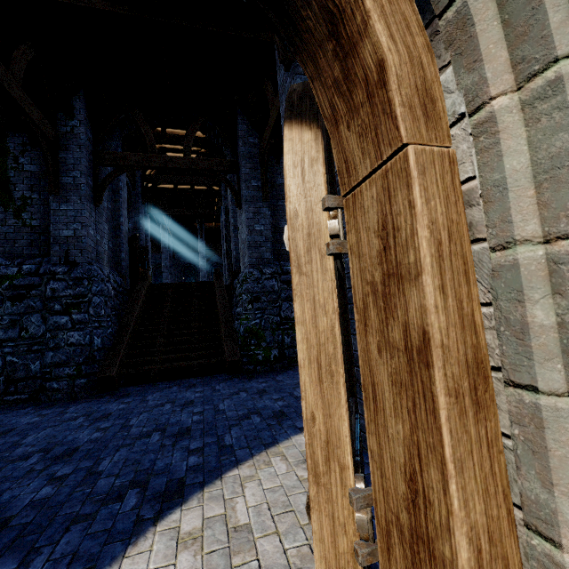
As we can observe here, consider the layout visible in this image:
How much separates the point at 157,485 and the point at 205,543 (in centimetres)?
109

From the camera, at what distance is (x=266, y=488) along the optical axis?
2775mm

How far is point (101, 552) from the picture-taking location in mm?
2154

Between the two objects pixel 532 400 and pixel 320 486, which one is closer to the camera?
pixel 532 400

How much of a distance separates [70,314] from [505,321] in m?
8.95

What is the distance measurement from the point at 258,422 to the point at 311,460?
355cm

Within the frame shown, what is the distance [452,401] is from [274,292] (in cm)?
808

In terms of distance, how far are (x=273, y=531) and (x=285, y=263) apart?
301 inches

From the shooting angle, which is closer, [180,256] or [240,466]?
[240,466]

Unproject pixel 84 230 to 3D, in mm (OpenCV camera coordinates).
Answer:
(-5500, -1476, 7805)

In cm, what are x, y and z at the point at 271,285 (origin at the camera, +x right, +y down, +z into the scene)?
(-40, 4, 880)

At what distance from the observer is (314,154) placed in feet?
4.39

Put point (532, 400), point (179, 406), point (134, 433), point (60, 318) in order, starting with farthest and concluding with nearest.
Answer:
point (60, 318) > point (179, 406) > point (134, 433) > point (532, 400)

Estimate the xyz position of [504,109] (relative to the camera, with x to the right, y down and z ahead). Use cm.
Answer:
(57, -45, 74)

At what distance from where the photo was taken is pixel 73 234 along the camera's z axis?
7727 millimetres

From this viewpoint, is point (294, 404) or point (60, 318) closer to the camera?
point (294, 404)

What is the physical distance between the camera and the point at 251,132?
9445 millimetres

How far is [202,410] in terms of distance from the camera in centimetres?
523

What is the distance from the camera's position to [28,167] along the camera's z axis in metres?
7.86

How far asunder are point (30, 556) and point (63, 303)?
21.4ft

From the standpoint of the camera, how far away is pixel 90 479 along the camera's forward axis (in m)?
3.18

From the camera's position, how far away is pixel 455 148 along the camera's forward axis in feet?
2.83

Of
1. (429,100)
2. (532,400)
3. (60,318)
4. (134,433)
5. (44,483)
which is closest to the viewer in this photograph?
(532,400)
